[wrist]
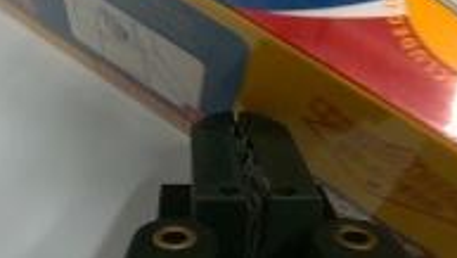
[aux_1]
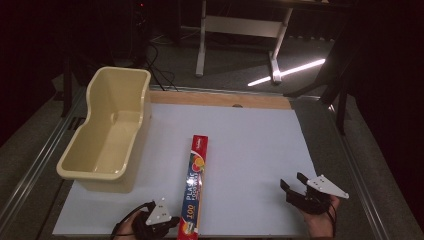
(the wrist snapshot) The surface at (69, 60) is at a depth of 6.8 in.
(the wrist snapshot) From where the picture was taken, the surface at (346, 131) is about 4.2 in away.
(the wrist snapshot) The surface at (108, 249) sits 5.8 in from the camera.
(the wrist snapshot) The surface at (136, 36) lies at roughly 5.3 in from the camera.
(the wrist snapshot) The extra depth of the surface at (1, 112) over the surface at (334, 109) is 2.2 in.
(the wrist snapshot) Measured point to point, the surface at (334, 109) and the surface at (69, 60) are 4.1 in apart.
